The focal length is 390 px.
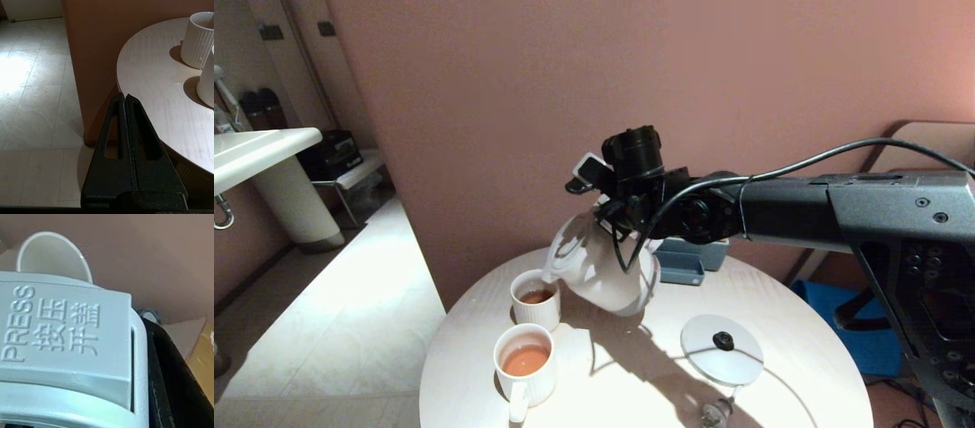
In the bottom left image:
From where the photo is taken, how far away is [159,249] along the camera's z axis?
0.347m

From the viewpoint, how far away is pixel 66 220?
1.165ft

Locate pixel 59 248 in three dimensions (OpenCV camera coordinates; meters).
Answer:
(-0.039, -0.057, 0.315)

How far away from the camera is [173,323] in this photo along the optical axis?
0.392m

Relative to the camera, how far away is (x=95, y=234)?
0.357m

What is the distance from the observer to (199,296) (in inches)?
14.85

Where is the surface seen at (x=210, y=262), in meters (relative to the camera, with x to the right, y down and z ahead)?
(0.086, -0.049, 0.341)

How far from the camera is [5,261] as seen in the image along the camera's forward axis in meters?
0.293

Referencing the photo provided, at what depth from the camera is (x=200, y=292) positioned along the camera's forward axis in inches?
14.67

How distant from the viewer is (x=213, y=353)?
0.345 m

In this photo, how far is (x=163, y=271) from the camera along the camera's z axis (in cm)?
36.6
